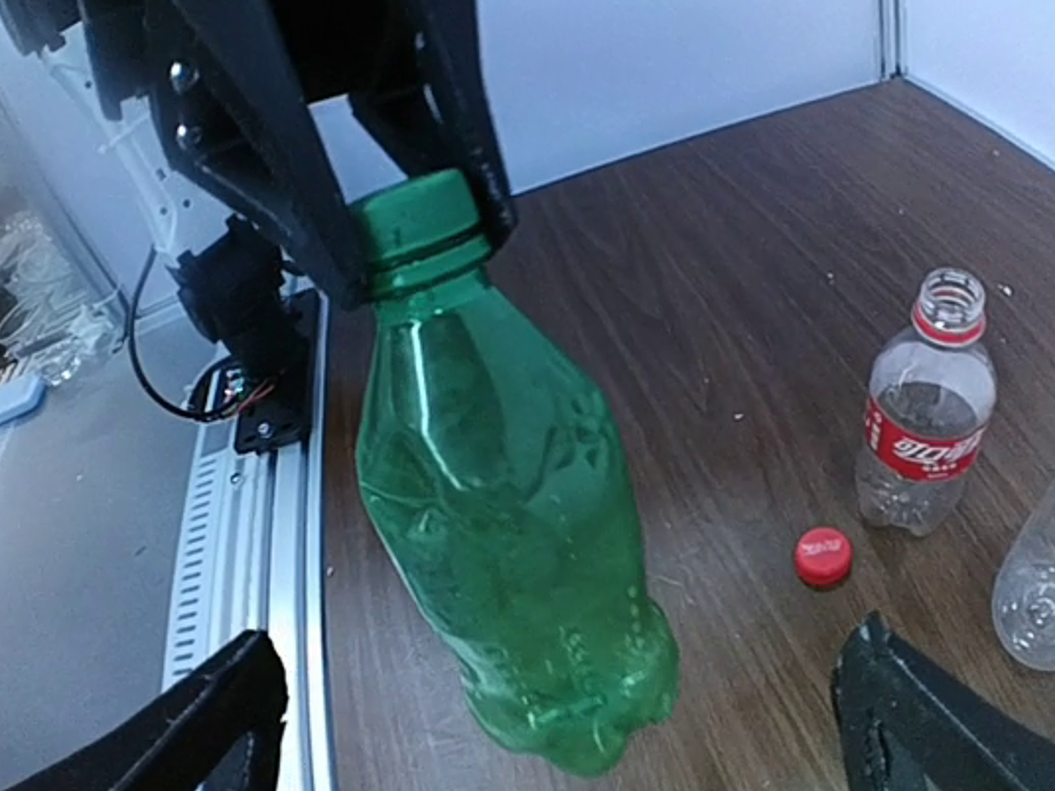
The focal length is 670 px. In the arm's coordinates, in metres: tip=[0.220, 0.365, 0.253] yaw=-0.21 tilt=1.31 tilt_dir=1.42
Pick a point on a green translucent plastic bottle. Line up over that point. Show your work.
Green translucent plastic bottle: pixel (492, 460)
Spot straight below the gripper: below the image
Gap right in the image ≈ -0.013 m
Gap up in the image ≈ 0.044 m
Image right, in the arm's axes = (cos(yaw), sin(yaw)) = (cos(-0.21), sin(-0.21)) = (0.978, -0.208)
Image up, in the arm's axes = (-sin(yaw), cos(yaw)) = (0.208, 0.978)
Move = gap right · image right + gap up · image up = -0.013 · (0.978, -0.208) + 0.044 · (0.208, 0.978) = (-0.004, 0.046) m
Target = tip + move = (0.220, 0.365) + (-0.004, 0.046) = (0.216, 0.411) m
Length of the move = √((-0.004)² + 0.046²) = 0.046 m
Lined up to begin with (within 0.02 m)? 0.046 ≥ 0.02, so no
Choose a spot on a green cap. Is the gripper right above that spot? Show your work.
Green cap: pixel (409, 219)
Spot straight below the gripper: below the image
Gap right in the image ≈ -0.017 m
Gap up in the image ≈ 0.066 m
Image right, in the arm's axes = (cos(yaw), sin(yaw)) = (cos(-0.21), sin(-0.21)) = (0.978, -0.208)
Image up, in the arm's axes = (-sin(yaw), cos(yaw)) = (0.208, 0.978)
Move = gap right · image right + gap up · image up = -0.017 · (0.978, -0.208) + 0.066 · (0.208, 0.978) = (-0.003, 0.068) m
Target = tip + move = (0.220, 0.365) + (-0.003, 0.068) = (0.217, 0.433) m
Length of the move = √((-0.003)² + 0.068²) = 0.068 m
Lined up (within 0.02 m)? 0.068 ≥ 0.02, so no
